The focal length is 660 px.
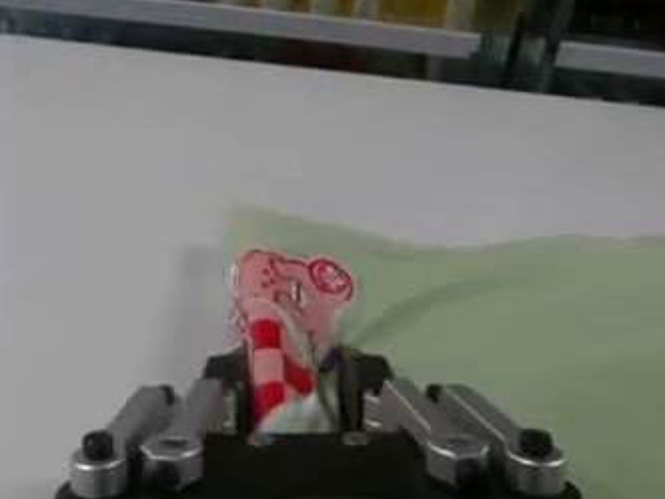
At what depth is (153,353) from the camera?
0.232m

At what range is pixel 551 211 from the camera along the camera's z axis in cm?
37.7

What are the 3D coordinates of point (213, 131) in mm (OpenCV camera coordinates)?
(-72, -70, 383)

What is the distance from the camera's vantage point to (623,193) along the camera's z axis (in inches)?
16.17

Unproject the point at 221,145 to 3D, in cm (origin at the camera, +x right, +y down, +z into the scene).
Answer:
(-6.5, -6.0, 37.1)

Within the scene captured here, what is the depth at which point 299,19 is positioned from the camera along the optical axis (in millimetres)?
989

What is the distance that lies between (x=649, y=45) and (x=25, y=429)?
1.123 meters

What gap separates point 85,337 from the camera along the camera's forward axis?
9.06 inches

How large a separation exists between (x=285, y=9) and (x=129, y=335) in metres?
0.878

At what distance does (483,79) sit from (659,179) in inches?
26.44

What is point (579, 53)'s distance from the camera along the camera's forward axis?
1042 mm

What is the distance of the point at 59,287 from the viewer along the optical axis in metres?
0.249

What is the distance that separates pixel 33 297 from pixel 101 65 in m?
0.250

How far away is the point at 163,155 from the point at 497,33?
80.3cm

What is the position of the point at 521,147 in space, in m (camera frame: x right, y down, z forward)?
(0.122, -0.067, 0.441)

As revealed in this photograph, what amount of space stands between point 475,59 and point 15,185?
36.25 inches

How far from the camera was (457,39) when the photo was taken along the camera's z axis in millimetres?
1056

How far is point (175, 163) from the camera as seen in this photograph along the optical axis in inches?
13.57
